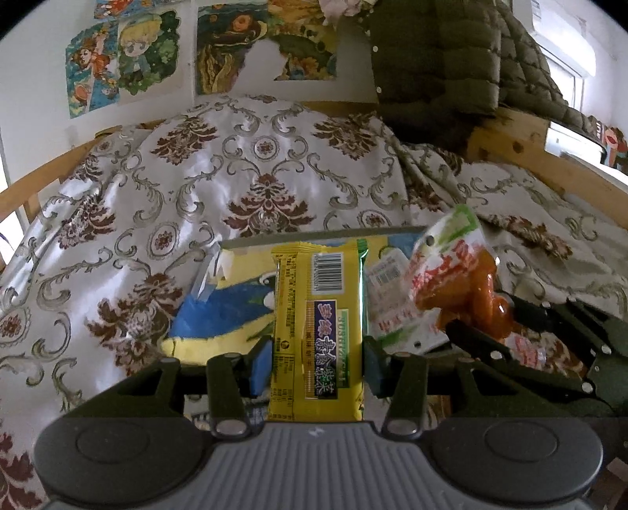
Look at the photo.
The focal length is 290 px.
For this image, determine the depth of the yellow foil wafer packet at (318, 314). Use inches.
5.9 inches
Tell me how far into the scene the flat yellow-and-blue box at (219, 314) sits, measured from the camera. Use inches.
13.8 inches
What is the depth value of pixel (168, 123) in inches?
24.4 inches
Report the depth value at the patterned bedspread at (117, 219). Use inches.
18.0 inches
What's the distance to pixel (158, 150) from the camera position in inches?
21.9 inches
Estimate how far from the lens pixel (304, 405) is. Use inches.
5.2 inches
